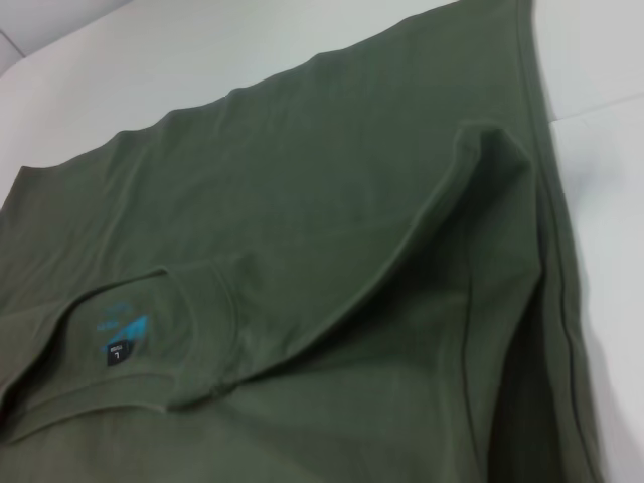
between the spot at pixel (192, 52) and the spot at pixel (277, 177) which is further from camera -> The spot at pixel (192, 52).
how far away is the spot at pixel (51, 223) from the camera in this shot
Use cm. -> Approximately 55.6 centimetres.
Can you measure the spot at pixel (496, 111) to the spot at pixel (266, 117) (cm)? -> Approximately 20.5 centimetres.
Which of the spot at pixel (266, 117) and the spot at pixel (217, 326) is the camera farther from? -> The spot at pixel (266, 117).
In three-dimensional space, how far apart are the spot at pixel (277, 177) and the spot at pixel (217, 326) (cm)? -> Approximately 12.5 centimetres.
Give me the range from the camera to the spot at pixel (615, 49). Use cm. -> Approximately 34.7 centimetres.
